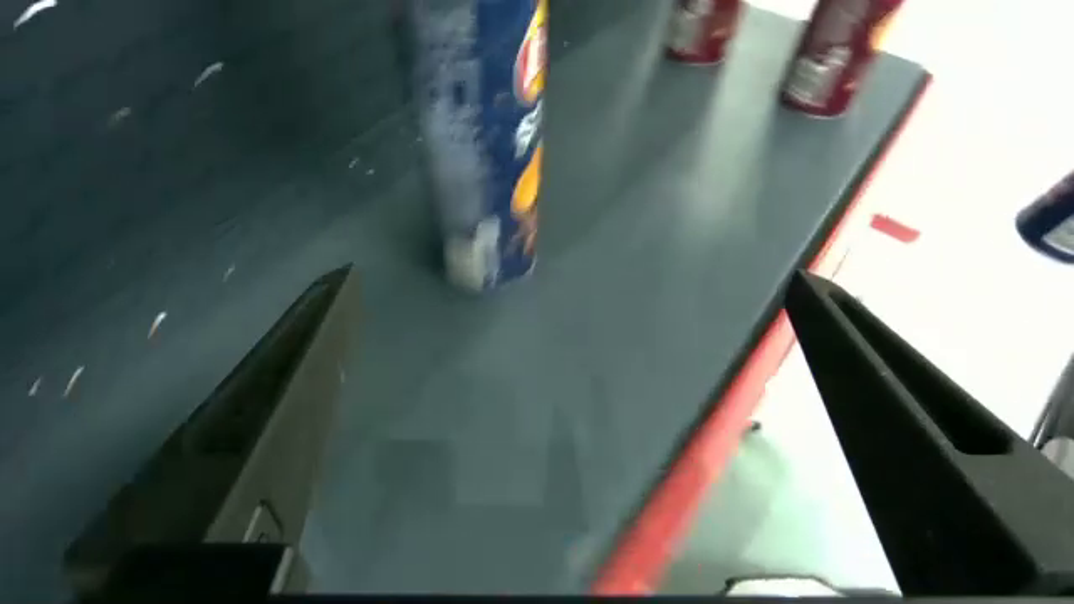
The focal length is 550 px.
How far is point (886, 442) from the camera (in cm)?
9.1
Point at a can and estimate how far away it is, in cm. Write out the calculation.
Pixel: (844, 32)
Opposite edges: (804, 32), (869, 65)
Span in the image = sqrt((869 - 804)^2 + (65 - 32)^2) = 73 px
Real span: about 5.8 cm
Distance from the camera = focal length * real span / span in the image = 550 * 5.8 / 73 = 43.7 cm
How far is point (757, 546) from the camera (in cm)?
118.6
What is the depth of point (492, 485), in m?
0.30
